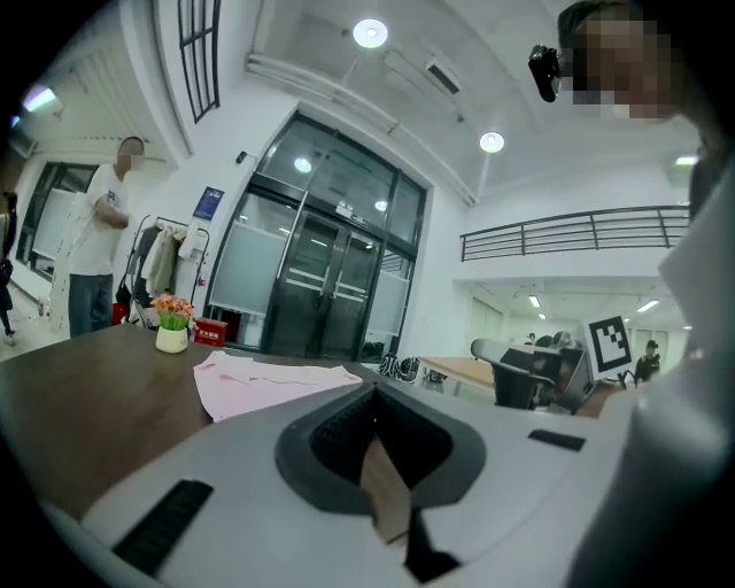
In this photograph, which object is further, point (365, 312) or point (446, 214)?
point (446, 214)

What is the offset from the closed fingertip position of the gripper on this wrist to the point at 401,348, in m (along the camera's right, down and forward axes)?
(0.639, 1.051, 3.428)

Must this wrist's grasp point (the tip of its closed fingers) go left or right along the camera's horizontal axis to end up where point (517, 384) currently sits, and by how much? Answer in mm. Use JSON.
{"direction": "right", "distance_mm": 168}

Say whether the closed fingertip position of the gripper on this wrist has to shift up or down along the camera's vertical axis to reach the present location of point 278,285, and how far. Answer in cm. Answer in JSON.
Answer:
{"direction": "up", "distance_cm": 21.3}

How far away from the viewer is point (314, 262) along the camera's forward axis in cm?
271.6

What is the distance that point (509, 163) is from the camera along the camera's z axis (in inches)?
110.60

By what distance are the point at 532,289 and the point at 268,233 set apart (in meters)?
5.854

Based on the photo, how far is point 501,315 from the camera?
6172 mm

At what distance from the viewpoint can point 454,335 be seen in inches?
167.44

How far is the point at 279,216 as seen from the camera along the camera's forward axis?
243.6cm

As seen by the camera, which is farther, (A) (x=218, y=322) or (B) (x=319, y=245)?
(B) (x=319, y=245)

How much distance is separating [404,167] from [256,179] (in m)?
3.118

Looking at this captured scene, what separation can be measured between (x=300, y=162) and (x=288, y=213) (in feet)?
3.508

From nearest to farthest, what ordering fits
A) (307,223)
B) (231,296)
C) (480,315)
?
(231,296) → (307,223) → (480,315)

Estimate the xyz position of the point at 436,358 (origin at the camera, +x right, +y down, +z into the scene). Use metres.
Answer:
(0.662, 0.627, 1.617)

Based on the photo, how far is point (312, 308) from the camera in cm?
272.5

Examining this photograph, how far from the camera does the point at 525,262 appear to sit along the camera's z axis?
275.1cm

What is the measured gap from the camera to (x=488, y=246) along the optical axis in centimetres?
362.5

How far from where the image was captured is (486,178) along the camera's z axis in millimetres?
3555

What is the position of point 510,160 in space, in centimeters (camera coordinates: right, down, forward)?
(320.9, -312.7, 271.2)

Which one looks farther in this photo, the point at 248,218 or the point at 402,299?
the point at 402,299

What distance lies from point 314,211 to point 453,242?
3.366 m

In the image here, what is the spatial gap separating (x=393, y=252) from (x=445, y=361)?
2569 mm

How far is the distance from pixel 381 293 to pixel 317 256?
1.433 metres

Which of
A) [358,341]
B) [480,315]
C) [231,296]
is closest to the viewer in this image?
[231,296]

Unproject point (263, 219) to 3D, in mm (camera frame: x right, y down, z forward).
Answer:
(-1655, -1182, 2318)

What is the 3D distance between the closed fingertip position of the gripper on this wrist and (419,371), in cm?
164.8
